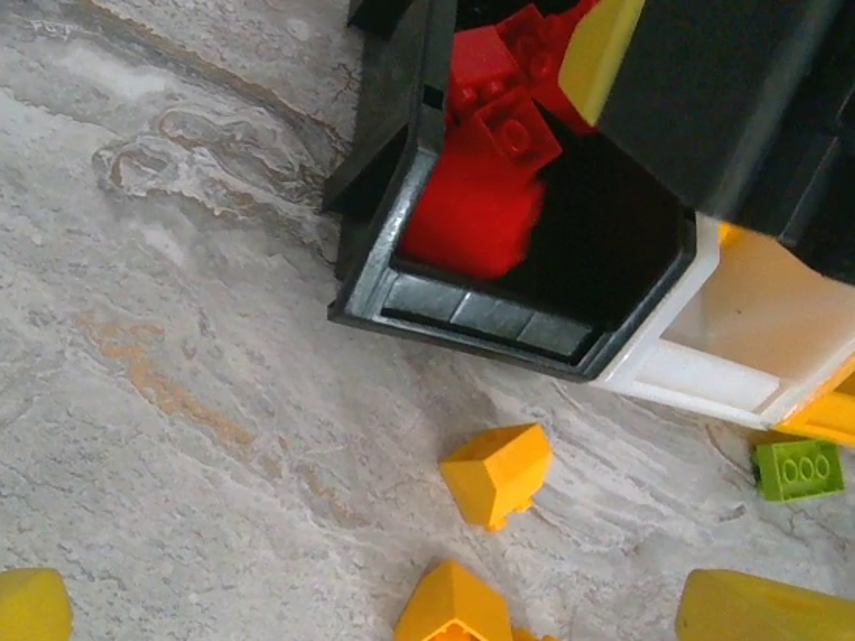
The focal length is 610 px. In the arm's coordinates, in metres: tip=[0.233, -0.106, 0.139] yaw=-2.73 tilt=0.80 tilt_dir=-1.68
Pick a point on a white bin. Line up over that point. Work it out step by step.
White bin: at (732, 333)
Going straight down, the gripper lands at: (199, 555)
Gap right in the picture ≈ 0.268 m
Gap up in the picture ≈ 0.108 m
Picture right, in the arm's axes = (cos(yaw), sin(yaw)) = (cos(-2.73), sin(-2.73)) = (-0.916, -0.400)
Picture up, in the arm's axes = (-sin(yaw), cos(yaw)) = (0.400, -0.916)
Move = gap right × picture right + gap up × picture up = 0.268 × (-0.916, -0.400) + 0.108 × (0.400, -0.916) = (-0.202, -0.206) m
New position = tip + move = (0.233, -0.106) + (-0.202, -0.206) = (0.031, -0.312) m
Distance to move = √((-0.202)² + (-0.206)²) = 0.289 m
Lined up before the move (within 0.02 m)? 0.289 ≥ 0.02, so no
